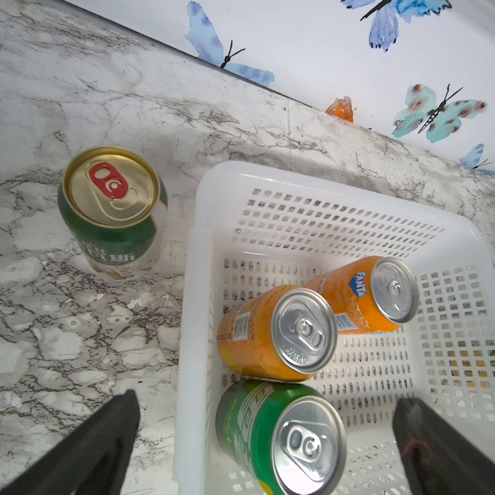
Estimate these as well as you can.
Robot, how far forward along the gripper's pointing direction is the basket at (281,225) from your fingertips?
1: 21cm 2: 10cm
1
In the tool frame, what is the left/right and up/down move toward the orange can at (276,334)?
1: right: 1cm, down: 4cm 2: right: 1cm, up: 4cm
1
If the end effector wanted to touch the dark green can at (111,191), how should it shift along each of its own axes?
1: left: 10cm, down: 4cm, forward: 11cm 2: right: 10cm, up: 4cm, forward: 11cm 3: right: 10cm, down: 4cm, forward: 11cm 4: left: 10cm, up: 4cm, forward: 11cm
4
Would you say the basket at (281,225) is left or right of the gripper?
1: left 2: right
2
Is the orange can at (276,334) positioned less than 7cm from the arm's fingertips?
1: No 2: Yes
1
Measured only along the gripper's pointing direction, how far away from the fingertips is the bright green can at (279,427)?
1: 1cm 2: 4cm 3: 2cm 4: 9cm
2
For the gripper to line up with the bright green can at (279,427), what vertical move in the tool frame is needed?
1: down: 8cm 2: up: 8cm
1
